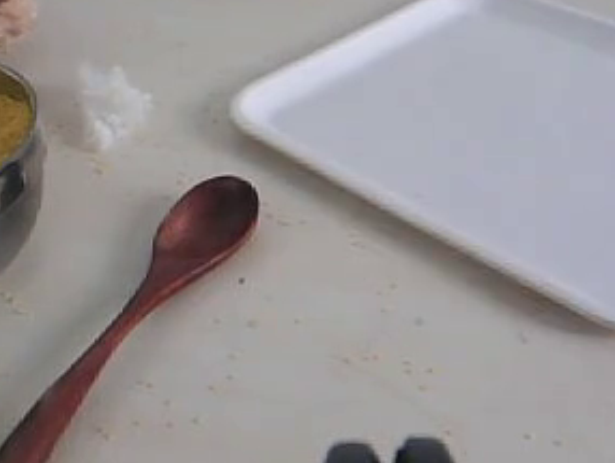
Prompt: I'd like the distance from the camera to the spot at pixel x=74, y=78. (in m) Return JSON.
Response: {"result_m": 0.577}

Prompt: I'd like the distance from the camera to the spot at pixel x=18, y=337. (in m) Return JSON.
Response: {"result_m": 0.413}

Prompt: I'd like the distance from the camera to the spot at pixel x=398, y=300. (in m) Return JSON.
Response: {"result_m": 0.405}

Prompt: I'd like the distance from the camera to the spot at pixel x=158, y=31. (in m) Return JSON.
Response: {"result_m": 0.617}

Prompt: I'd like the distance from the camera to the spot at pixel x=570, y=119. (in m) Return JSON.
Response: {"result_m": 0.494}

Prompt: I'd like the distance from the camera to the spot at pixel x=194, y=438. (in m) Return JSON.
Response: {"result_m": 0.360}

